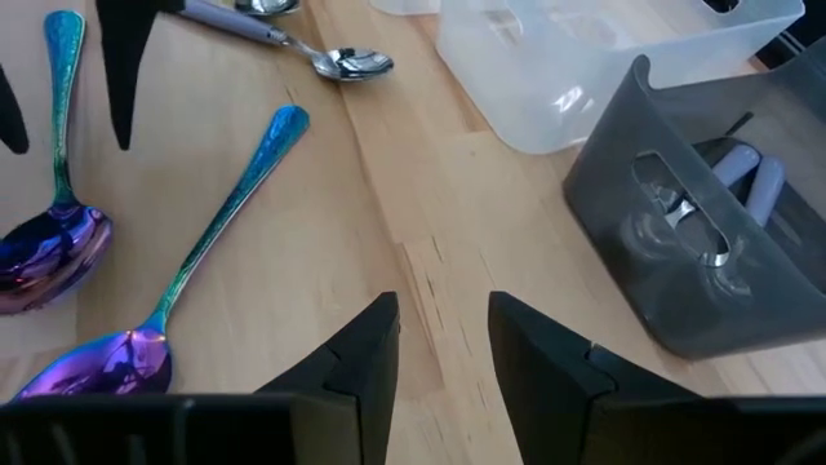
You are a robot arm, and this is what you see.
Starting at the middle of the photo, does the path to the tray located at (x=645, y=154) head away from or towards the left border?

away from

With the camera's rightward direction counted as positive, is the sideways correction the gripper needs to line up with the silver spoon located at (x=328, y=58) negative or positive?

negative

